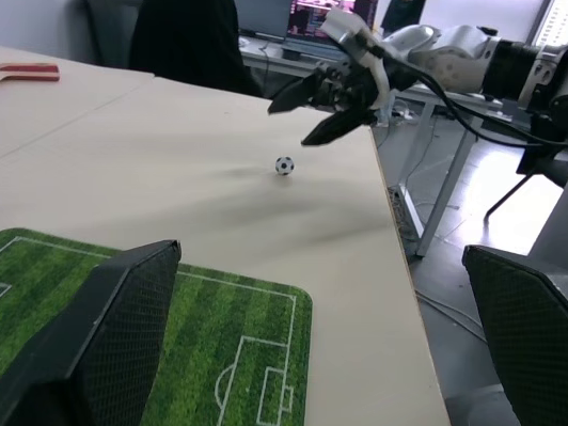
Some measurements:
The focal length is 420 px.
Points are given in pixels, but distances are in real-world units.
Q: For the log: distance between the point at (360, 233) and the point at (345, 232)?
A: Roughly 0.6 inches.
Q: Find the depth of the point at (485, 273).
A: 3.6 inches, roughly.
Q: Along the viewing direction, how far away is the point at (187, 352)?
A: Maybe 9.3 inches.
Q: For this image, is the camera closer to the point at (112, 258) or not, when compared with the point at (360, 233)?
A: yes
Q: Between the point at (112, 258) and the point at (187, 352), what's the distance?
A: Somewhere around 6.8 inches.
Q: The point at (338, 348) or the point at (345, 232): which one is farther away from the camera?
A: The point at (345, 232), I'd say.
